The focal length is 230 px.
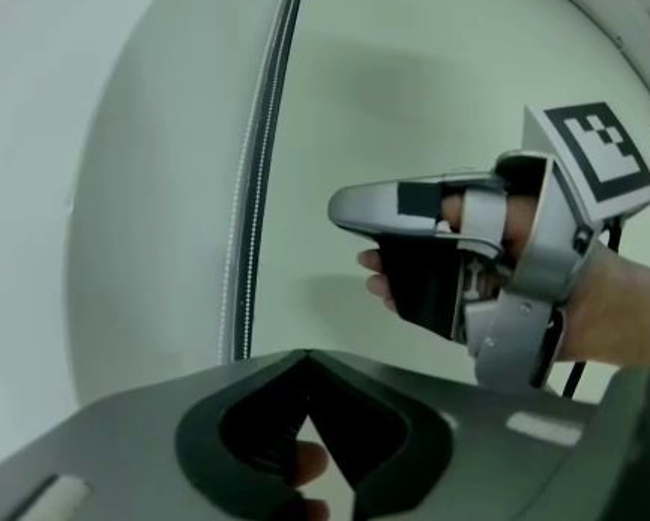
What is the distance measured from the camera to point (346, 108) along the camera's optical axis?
346 millimetres

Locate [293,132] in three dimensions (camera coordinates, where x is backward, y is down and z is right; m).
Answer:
(-0.342, -0.214, -0.051)

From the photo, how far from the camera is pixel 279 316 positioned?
33.8 cm

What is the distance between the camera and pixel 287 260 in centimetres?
34.1

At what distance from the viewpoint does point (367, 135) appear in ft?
1.15

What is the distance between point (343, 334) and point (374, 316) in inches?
2.17

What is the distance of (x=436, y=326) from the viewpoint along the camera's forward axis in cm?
15.1

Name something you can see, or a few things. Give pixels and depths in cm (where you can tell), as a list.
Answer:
- chain [258, 161]
- blind [433, 86]: 35.8 cm

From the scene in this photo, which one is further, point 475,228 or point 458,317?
point 458,317

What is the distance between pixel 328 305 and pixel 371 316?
0.225ft

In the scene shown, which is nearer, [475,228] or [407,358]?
[475,228]

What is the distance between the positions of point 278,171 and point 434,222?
0.974 feet

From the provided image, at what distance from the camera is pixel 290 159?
1.122 feet

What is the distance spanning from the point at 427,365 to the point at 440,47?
25.53 inches

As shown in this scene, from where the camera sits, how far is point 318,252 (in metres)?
0.34

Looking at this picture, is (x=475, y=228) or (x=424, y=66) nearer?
(x=475, y=228)

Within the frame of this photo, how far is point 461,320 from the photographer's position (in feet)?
0.45

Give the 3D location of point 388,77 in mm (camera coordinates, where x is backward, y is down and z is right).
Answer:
(-358, -357, 130)
